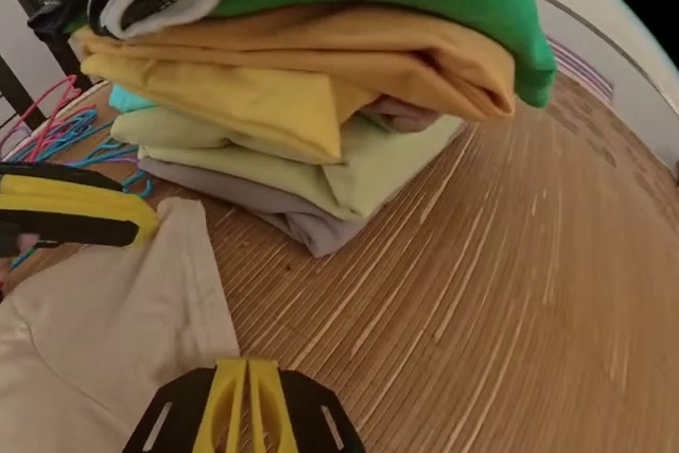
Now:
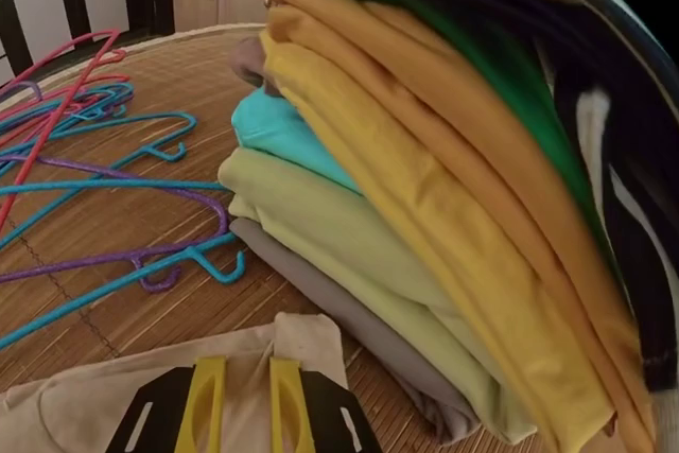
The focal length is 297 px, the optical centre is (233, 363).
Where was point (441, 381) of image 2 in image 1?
[278, 194]
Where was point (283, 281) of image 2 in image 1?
[177, 186]
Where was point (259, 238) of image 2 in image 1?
[152, 165]
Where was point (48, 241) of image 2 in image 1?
hidden
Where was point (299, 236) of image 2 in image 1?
[163, 149]
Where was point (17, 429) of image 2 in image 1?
[9, 307]
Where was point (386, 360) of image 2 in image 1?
[241, 202]
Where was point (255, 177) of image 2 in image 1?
[127, 127]
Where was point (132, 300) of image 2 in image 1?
hidden
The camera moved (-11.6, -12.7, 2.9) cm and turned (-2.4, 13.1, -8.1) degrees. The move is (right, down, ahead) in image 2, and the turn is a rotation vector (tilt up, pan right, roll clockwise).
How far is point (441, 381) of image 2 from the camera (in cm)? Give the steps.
In image 1: (278, 194)
Lens distortion: too large to triangulate
Depth by eye ≈ 14.8 cm
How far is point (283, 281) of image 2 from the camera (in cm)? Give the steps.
In image 1: (177, 186)
Lens distortion: too large to triangulate
Depth by eye ≈ 19.6 cm
